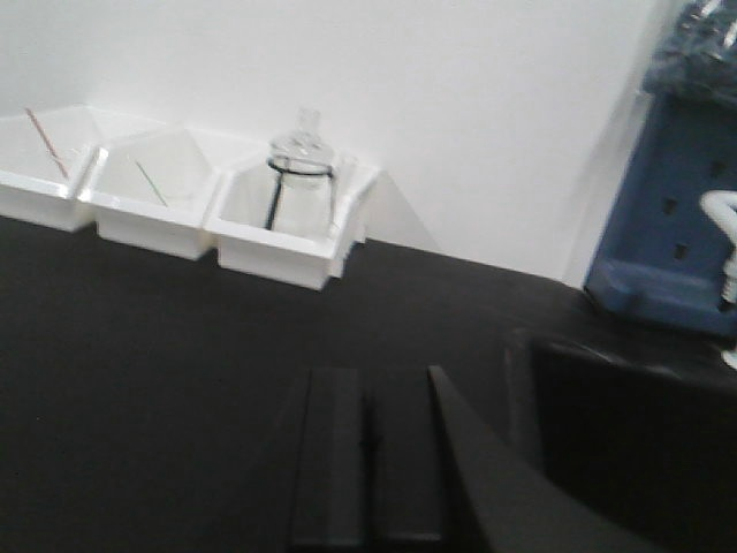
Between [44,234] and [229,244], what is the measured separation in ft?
0.779

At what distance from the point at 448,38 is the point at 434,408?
2.389 ft

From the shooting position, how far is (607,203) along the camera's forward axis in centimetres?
78.3

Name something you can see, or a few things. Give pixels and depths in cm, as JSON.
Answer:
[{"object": "blue rack", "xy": [679, 196], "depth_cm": 73.2}]

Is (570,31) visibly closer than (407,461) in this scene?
No

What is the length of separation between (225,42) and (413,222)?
374mm

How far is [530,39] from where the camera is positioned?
0.732 meters

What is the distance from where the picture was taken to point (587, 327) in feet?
2.300

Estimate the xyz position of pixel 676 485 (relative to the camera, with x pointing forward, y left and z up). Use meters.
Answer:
(0.596, -0.320, -0.237)

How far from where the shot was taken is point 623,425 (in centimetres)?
64.5

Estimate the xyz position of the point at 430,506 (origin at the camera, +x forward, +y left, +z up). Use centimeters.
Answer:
(8.0, -0.9, -3.5)

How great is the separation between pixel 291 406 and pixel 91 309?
53.7 centimetres

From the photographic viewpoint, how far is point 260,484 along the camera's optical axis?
79 millimetres

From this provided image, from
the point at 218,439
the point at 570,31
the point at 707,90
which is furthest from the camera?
the point at 570,31

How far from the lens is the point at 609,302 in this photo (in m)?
0.730

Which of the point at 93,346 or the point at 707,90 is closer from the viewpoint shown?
the point at 93,346

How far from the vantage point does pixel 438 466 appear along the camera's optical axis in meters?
0.088

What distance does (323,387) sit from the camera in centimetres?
10.4
